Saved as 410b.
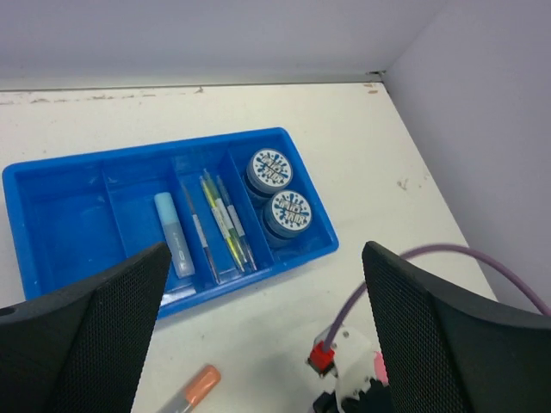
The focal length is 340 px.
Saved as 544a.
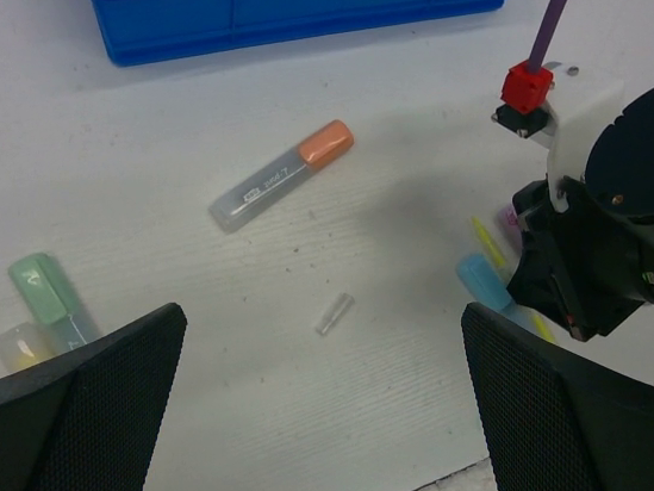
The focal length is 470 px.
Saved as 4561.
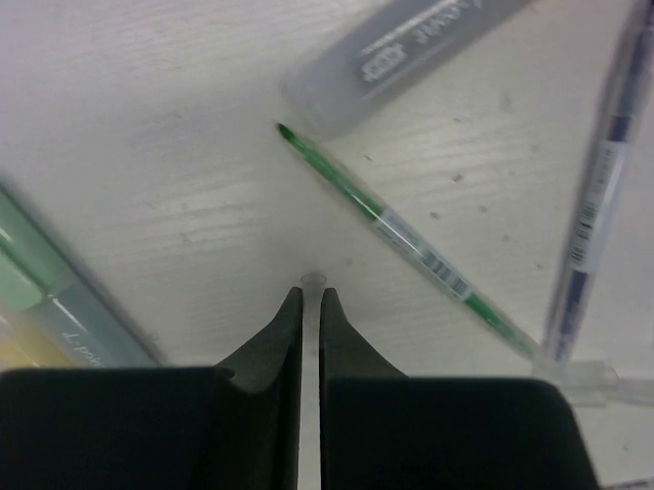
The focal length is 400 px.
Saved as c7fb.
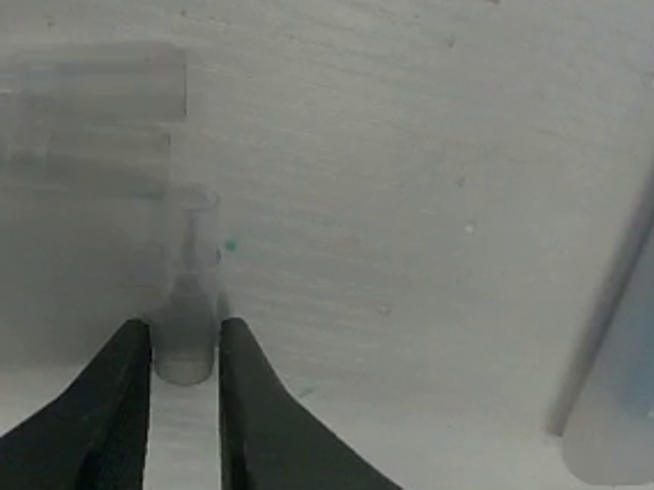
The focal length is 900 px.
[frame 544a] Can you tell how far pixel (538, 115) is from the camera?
approx. 0.242 m

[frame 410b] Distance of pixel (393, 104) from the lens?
approx. 0.772 m

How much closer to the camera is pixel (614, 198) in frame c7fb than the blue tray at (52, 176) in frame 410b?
0.212 m

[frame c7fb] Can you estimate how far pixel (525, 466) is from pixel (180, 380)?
approx. 0.078 m

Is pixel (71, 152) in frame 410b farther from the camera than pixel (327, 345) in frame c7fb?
yes

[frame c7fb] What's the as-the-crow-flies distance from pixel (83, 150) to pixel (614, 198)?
approx. 0.088 m

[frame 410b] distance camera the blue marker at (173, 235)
approx. 0.436 m

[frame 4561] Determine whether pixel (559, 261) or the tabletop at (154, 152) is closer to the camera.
the tabletop at (154, 152)

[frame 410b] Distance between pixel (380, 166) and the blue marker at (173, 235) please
approx. 0.429 m

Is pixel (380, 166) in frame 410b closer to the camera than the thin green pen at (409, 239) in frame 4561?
no

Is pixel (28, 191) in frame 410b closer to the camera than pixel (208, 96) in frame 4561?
no

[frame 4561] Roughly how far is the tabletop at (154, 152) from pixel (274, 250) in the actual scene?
approx. 0.053 m

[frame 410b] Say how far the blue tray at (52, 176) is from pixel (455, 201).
approx. 0.735 m

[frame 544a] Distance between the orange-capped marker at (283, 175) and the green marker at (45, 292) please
approx. 0.166 m

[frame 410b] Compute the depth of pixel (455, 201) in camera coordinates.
approx. 0.735 m

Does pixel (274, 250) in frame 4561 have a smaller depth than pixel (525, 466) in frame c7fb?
yes

